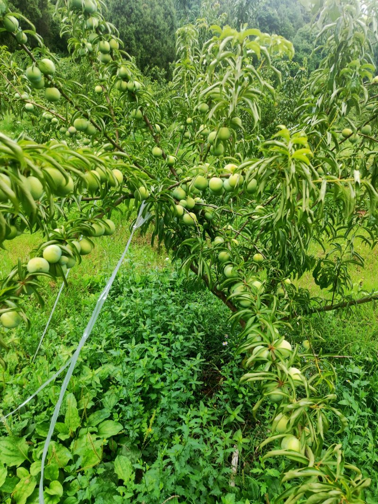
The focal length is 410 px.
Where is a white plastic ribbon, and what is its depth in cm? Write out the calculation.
Location: (80, 347)
Edge pixels: (39, 501), (142, 204)
Size in the image = √((142 − 39)² + (501 − 204)²) = 314 px
True size ≈ 101.9 cm
Depth = focal length × true size ÷ size in the image = 410 × 101.9 ÷ 314 = 133.1 cm
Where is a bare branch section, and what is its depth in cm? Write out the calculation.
Location: (217, 293)
Edge pixels: (190, 264), (244, 324)
Size in the image = √((244 − 190)² + (324 − 264)²) = 81 px
True size ≈ 30.9 cm
Depth = focal length × true size ÷ size in the image = 410 × 30.9 ÷ 81 = 156.4 cm
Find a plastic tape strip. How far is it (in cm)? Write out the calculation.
Location: (50, 318)
Edge pixels: (32, 361), (69, 269)
Size in the image = √((69 − 32)² + (361 − 269)²) = 99 px
True size ≈ 40.0 cm
Depth = focal length × true size ÷ size in the image = 410 × 40.0 ÷ 99 = 165.7 cm
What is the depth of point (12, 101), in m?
1.717
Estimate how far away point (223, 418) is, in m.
1.794
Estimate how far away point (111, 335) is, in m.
2.079
